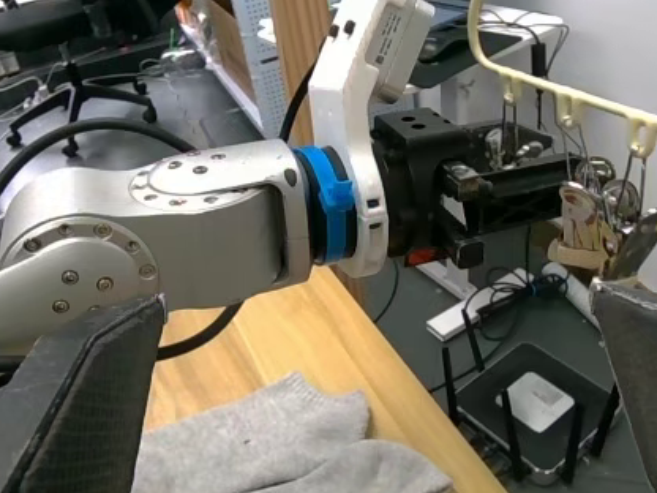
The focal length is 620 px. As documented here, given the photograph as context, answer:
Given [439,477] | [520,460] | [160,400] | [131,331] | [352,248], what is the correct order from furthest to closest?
[520,460] > [160,400] > [439,477] > [352,248] > [131,331]

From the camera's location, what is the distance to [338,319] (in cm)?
51.3

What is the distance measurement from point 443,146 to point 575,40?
3.414 ft

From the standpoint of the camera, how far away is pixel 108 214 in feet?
0.674

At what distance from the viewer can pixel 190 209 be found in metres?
0.216

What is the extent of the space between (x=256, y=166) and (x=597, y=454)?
962 millimetres

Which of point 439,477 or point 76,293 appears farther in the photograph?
point 439,477

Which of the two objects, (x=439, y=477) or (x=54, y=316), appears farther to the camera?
(x=439, y=477)

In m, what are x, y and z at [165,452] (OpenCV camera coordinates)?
(-0.112, 0.140, 0.422)

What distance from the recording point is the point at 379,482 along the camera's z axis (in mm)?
383

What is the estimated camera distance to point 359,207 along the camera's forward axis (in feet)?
0.802

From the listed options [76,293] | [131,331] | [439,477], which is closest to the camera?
[131,331]

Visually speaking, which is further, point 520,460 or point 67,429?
point 520,460

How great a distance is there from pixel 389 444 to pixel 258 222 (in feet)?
0.751

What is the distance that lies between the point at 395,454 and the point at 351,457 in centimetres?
2.8

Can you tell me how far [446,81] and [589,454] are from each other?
664 mm

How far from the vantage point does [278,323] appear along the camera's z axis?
51.9cm

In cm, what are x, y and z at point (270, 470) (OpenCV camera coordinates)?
(-3.8, 14.5, 40.2)

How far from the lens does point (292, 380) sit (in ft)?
1.509

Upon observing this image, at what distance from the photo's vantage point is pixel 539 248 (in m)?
0.274

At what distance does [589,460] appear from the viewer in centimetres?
100.9

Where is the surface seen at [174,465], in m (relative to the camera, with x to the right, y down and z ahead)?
(-0.103, 0.146, 0.414)
